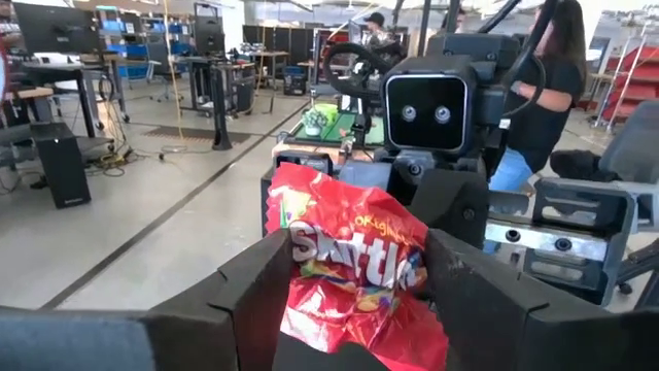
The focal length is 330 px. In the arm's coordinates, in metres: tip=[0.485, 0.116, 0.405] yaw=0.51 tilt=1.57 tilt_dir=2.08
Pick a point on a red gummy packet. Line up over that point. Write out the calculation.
Red gummy packet: pixel (357, 235)
Going straight down, the gripper lands at: (362, 246)
Error right in the picture ≈ -0.003 m
Error up in the picture ≈ -0.007 m (measured in the arm's xy plane; from this camera angle, the point appears above the landing spot)
Picture right, in the arm's axes = (cos(yaw), sin(yaw)) = (cos(0.51), sin(0.51)) = (0.873, 0.488)
Picture up, in the arm's axes = (-sin(yaw), cos(yaw)) = (-0.488, 0.873)
Move = error right × picture right + error up × picture up = -0.003 × (0.873, 0.488) + (-0.007) × (-0.488, 0.873) = (0.001, -0.008) m
New position = tip + move = (0.485, 0.116) + (0.001, -0.008) = (0.486, 0.108) m
Length of the move = √(0.001² + (-0.008)²) = 0.008 m
Lined up before moving (within 0.02 m)? 0.008 < 0.02, so yes
